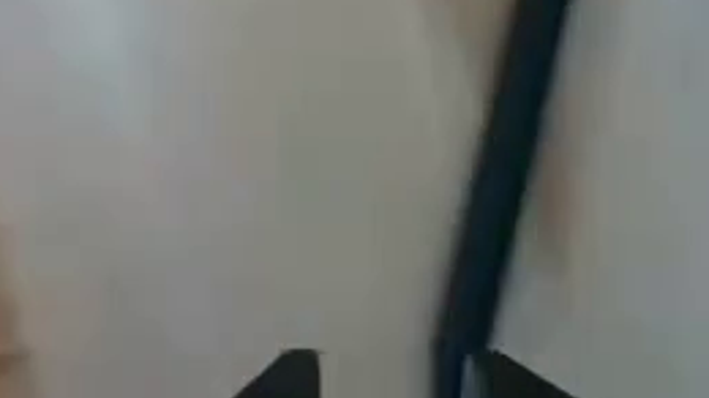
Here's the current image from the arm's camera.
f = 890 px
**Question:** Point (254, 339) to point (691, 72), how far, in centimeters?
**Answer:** Roughly 10 centimeters in a straight line.

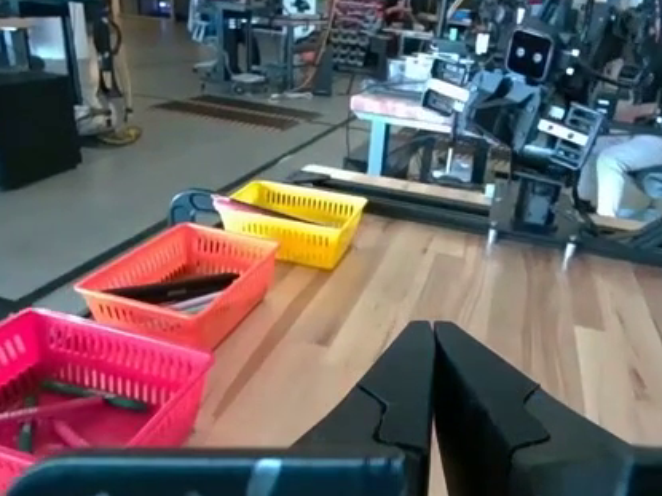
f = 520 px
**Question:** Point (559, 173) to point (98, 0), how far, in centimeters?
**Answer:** Roughly 437 centimeters in a straight line.

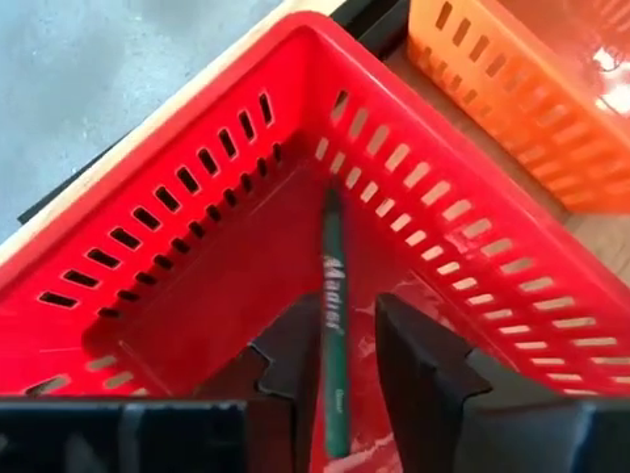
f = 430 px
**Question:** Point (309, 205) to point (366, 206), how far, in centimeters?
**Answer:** Roughly 2 centimeters in a straight line.

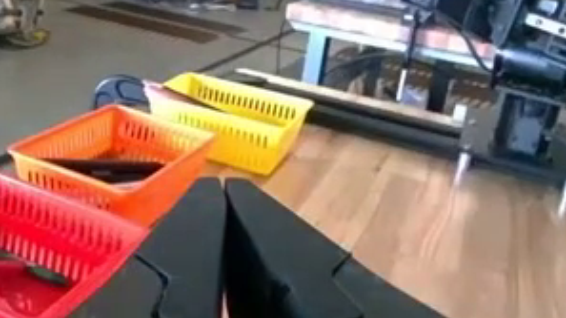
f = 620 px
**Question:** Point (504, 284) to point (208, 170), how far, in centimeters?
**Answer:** Roughly 27 centimeters in a straight line.

